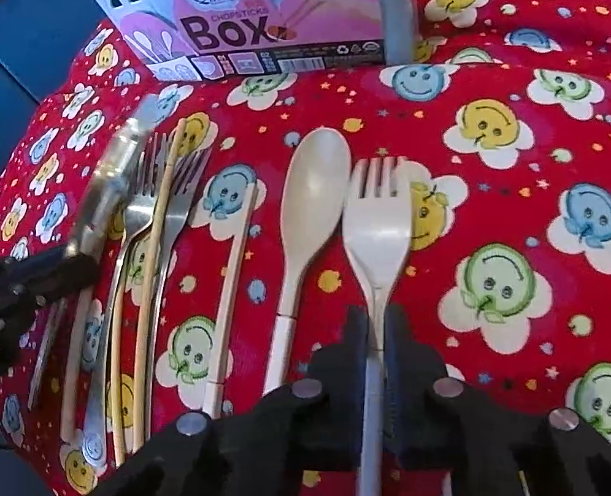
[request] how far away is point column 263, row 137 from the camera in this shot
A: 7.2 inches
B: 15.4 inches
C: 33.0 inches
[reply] A
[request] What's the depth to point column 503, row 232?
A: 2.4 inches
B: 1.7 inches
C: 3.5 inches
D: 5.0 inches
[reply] D
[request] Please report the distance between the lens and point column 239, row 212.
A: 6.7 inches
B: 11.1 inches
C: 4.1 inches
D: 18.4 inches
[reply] A
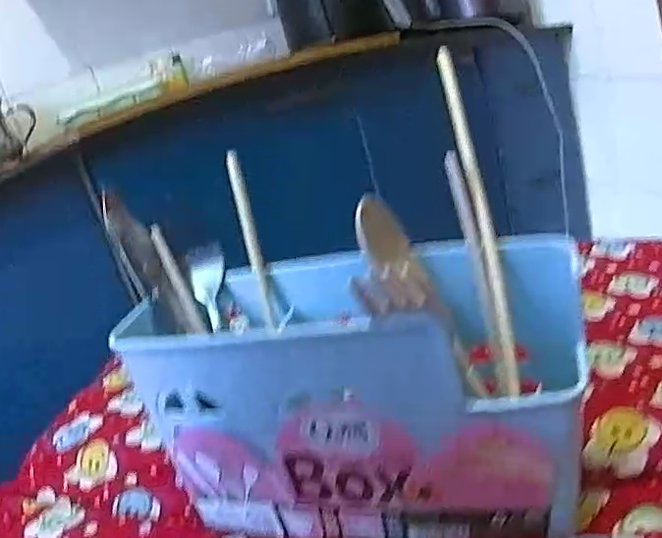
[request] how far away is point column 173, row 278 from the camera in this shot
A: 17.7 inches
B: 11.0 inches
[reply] B
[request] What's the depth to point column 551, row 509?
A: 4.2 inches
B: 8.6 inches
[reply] B
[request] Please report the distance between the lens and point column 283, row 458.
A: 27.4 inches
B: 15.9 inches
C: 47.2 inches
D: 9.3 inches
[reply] D
